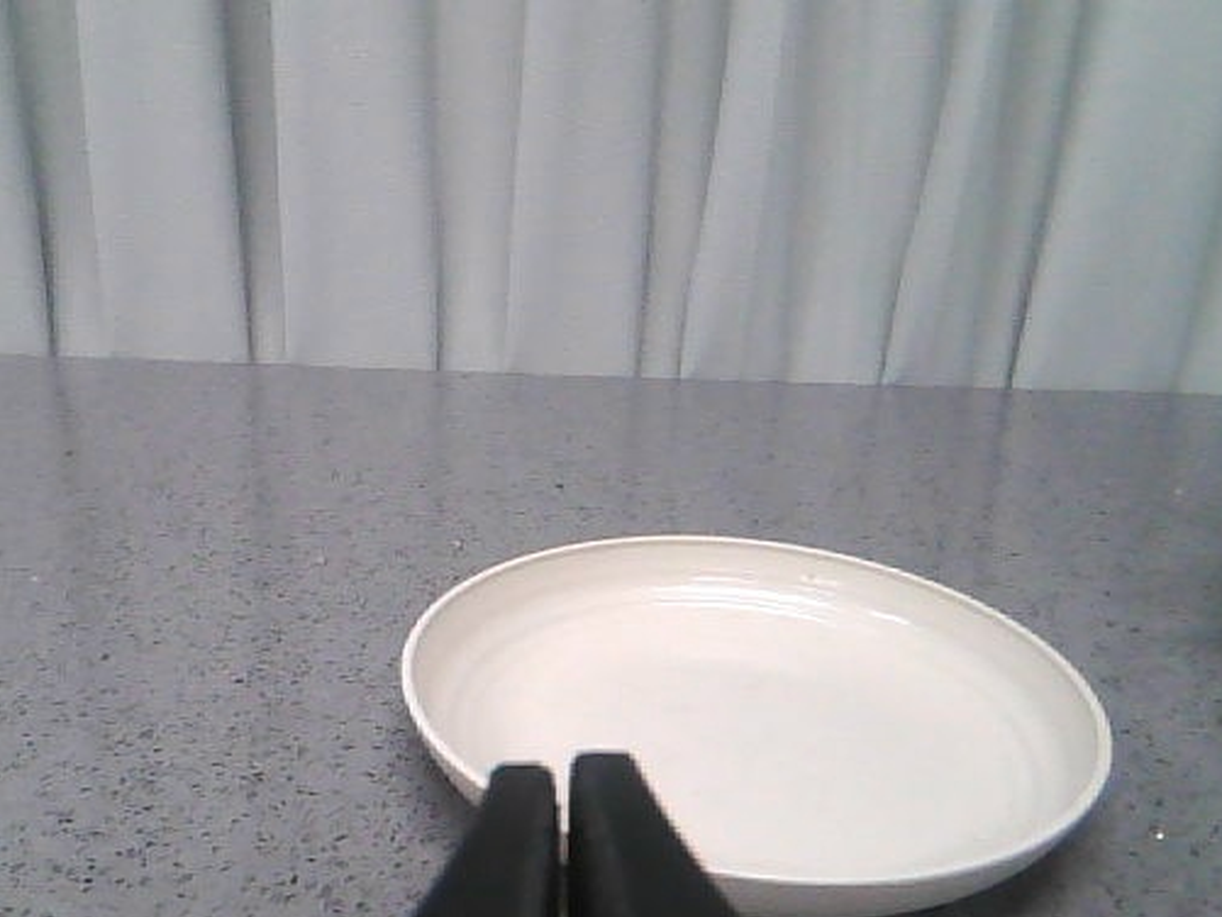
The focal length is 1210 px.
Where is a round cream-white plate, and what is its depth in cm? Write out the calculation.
Pixel: (781, 710)
Endpoints: (426, 609), (1076, 826)
Size in the image = √((1076 − 426)² + (826 − 609)²) = 685 px
Real size ≈ 19.1 cm
Distance from the camera = focal length × real size ÷ size in the image = 1210 × 19.1 ÷ 685 = 33.7 cm
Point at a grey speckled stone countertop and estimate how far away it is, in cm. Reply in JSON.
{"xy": [93, 635], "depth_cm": 41.9}
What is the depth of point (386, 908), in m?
0.29
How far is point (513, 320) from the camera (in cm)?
77.0
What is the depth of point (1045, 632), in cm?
44.6
